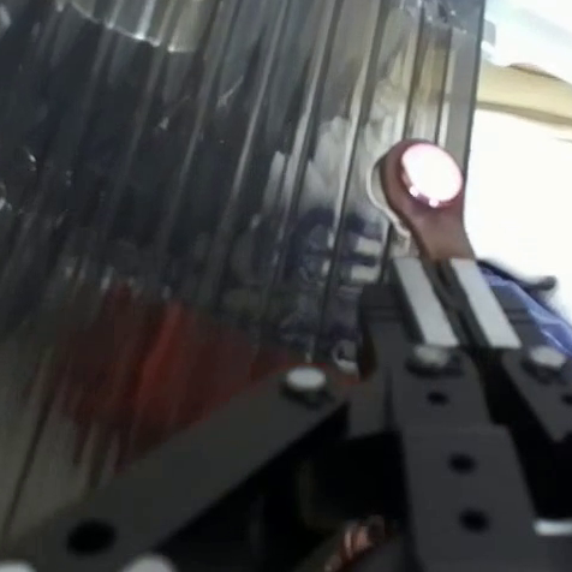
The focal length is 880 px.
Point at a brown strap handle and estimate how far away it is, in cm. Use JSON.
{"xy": [447, 234], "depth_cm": 17.4}
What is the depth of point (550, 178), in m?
0.30
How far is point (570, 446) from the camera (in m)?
0.11
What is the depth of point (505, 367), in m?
0.13
